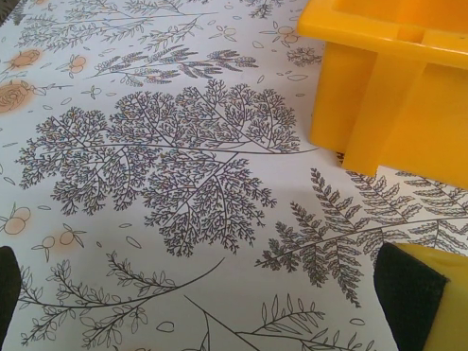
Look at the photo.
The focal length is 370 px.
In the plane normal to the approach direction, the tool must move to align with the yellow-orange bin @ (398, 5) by 0.119 m to the right and 0.044 m up.
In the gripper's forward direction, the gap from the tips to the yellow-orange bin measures 0.152 m.
